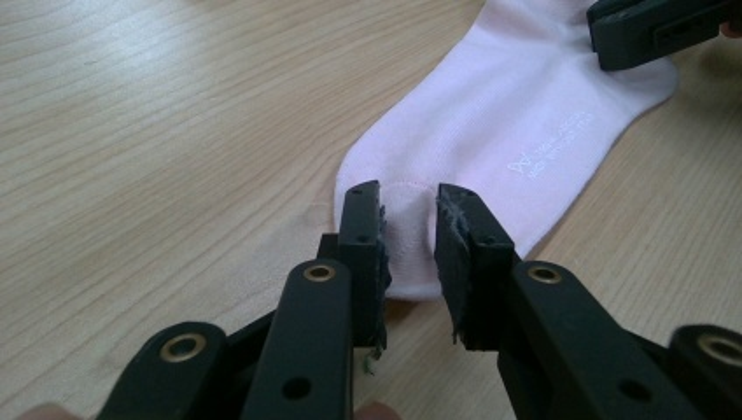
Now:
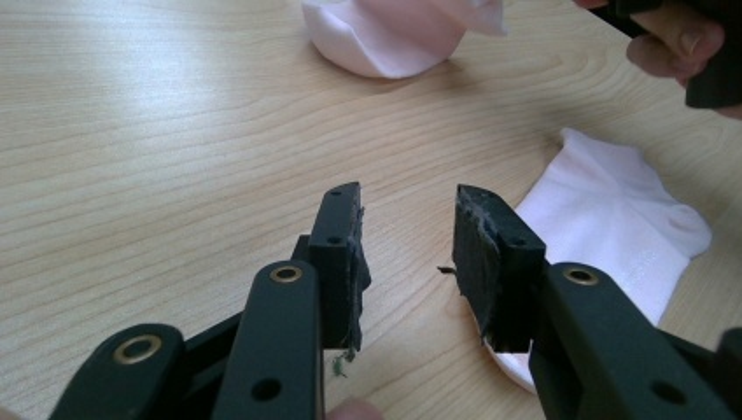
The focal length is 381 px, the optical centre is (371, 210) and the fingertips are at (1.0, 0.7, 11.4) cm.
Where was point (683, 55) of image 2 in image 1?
out of view
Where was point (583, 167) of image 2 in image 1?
[514, 19]
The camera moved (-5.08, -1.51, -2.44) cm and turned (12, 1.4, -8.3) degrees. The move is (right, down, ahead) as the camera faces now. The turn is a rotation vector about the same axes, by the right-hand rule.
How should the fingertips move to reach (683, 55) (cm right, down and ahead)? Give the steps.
In image 1: out of view, so can't triangulate
Depth by eye ~ 18.2 cm
Right of the camera ~ 15.1 cm
Down from the camera ~ -7.5 cm
From the fingertips = (right, down, depth) - fingertips = (15.1, -7.5, 18.2) - (1.0, 0.7, 11.4) = (14.1, -8.2, 6.8) cm
Would the fingertips close on that exact spot? no
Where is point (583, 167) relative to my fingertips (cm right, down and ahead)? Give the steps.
In image 1: (514, 19)
Lens distortion: small
With the camera's turn undone = (514, 19) rotated by (-12, -1.4, 8.3) degrees = (512, 131)
Disparity in x = 512 - 583 = -71 px
Pixels from centre = 512 - 371 = 141 px
Depth = (focal length * move right - pixels from centre * move ahead) / disparity = (381 * (-5.08) - 141 * (-2.44)) / (-71) = (-1935.48 - (-344.04)) / (-71) = -1591.44 / (-71) = 22.4 cm
Right of the camera = (x - centre x) * depth / focal length = (583 - 371) * 22.4 / 381 = 12.5 cm
Down from the camera = (y - centre y) * depth / focal length = (167 - 210) * 22.4 / 381 = -2.5 cm
From the fingertips = (right, down, depth) - fingertips = (12.5, -2.5, 22.4) - (1.0, 0.7, 11.4) = (11.5, -3.2, 11.0) cm
Would the fingertips close on that exact spot? no
